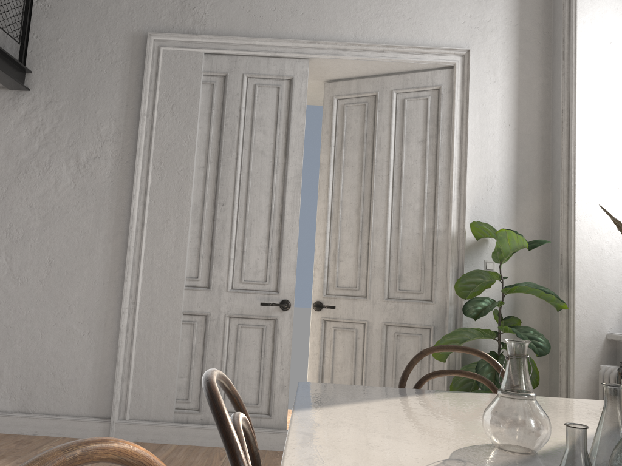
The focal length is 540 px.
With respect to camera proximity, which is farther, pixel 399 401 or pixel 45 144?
pixel 45 144

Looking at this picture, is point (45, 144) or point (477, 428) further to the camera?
point (45, 144)

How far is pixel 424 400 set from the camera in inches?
62.4

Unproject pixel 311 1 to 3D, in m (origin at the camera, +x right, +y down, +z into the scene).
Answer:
(0.00, -1.77, 4.04)

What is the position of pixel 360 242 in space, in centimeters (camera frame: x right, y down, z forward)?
(38, 4, 413)

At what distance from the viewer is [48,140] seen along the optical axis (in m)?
3.95

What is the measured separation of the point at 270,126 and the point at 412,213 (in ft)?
4.05

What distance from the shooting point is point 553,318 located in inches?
146

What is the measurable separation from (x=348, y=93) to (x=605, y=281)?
2309mm

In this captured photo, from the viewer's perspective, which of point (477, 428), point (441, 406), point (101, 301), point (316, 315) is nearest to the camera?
point (477, 428)

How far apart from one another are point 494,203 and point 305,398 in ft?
9.18

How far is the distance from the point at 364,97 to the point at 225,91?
3.58ft

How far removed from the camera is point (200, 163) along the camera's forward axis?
396cm

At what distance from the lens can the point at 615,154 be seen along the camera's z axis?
3520mm

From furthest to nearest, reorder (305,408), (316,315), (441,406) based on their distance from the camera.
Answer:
(316,315)
(441,406)
(305,408)

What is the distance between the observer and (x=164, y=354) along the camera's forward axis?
377 cm

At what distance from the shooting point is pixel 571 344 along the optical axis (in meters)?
3.41

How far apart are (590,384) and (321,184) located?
2.34 m

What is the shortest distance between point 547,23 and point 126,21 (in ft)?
10.3

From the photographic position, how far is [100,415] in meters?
3.73

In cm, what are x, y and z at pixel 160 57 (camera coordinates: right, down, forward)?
(-112, -134, 399)

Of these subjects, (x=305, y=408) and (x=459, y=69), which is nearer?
(x=305, y=408)

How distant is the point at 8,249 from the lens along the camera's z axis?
3864mm
